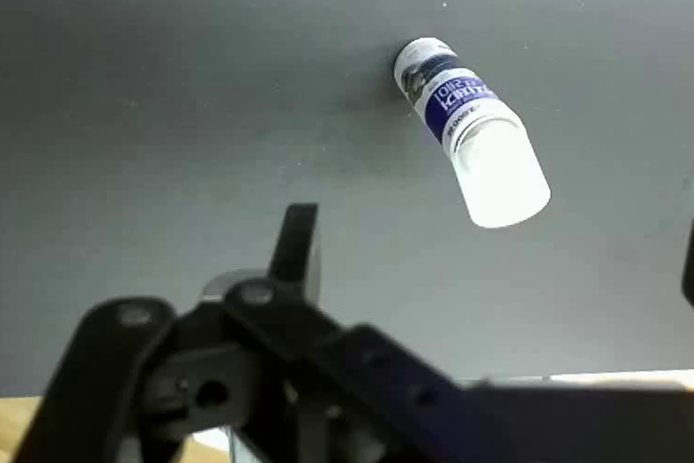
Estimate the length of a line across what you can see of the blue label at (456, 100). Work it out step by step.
Real size ≈ 5.8 cm
Endpoints: (426, 125), (482, 80)
Apparent size = √((482 - 426)² + (125 - 80)²) = 72 px
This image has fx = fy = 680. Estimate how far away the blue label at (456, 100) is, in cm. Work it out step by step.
Depth = focal length × real size / apparent size = 680 × 5.8 / 72 = 54.8 cm
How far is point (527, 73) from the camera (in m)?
0.701
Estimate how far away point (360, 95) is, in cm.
66.3
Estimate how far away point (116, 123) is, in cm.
61.1
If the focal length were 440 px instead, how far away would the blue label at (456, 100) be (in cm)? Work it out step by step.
Depth = focal length × real size / apparent size = 440 × 5.8 / 72 = 35.4 cm
